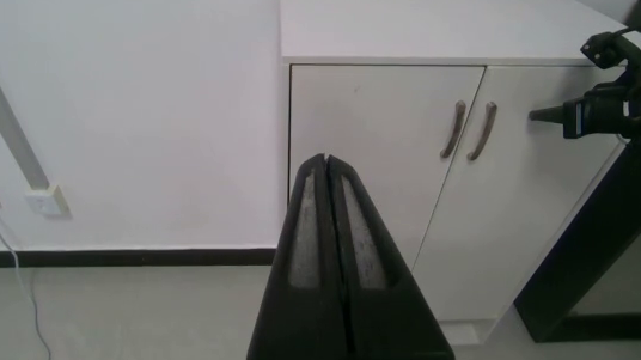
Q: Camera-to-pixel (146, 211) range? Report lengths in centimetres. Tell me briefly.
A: 108.5 cm.
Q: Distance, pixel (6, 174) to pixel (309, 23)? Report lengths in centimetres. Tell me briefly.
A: About 90.4 cm.
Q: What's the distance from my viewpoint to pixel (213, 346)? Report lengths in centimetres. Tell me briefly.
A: Roughly 106.5 cm from the viewpoint.
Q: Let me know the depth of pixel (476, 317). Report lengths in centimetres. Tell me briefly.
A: Roughly 103.0 cm.
